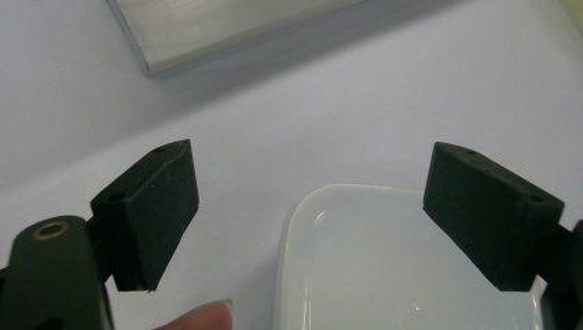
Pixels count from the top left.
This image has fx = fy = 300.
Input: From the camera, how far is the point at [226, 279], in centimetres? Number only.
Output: 18.8
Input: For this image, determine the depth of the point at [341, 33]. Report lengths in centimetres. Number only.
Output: 27.9
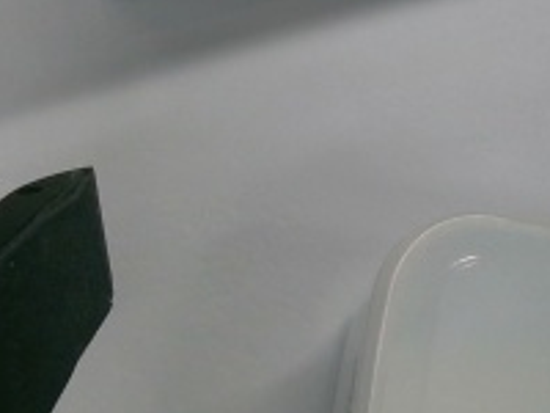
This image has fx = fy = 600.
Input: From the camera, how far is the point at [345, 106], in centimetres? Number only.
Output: 24.1
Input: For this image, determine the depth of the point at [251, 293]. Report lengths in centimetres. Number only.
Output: 20.6
